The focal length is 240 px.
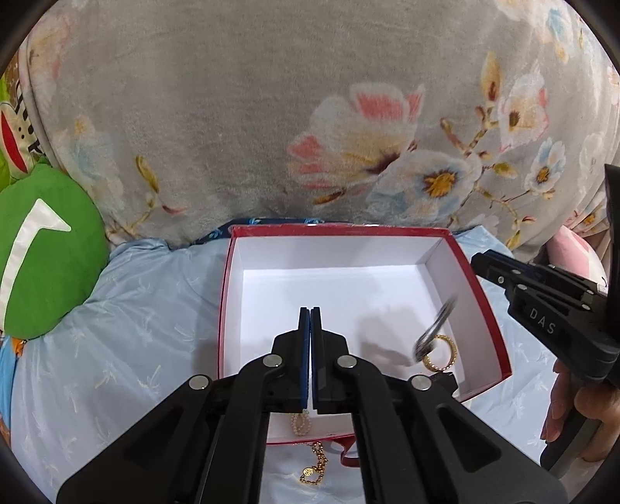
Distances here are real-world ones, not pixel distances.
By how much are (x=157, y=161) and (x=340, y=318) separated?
347mm

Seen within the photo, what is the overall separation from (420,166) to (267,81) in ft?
0.856

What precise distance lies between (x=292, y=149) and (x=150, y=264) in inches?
11.95

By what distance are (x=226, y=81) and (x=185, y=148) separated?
4.31 inches

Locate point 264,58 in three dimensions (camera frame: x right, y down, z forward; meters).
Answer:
(-0.049, -0.210, 0.193)

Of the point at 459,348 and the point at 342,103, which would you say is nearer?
the point at 342,103

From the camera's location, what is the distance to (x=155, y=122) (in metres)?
0.229

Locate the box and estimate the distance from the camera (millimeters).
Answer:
(476, 289), 275 millimeters

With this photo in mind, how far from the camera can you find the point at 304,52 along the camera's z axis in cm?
19.1

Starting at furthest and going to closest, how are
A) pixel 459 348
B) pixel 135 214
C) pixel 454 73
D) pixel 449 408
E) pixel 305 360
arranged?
pixel 135 214 → pixel 459 348 → pixel 454 73 → pixel 305 360 → pixel 449 408

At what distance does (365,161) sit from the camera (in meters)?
0.324

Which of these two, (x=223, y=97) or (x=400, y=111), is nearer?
(x=223, y=97)

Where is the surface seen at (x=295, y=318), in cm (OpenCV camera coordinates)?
(-1.9, 9.0, 31.5)

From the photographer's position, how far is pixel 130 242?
0.377 m

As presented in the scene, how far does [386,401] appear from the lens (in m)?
0.057

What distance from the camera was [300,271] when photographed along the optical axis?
1.194 feet

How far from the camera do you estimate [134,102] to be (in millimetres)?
197

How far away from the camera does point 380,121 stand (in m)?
0.269

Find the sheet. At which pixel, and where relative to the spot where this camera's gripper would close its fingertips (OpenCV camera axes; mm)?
(128, 349), offset (-258, 104, 115)
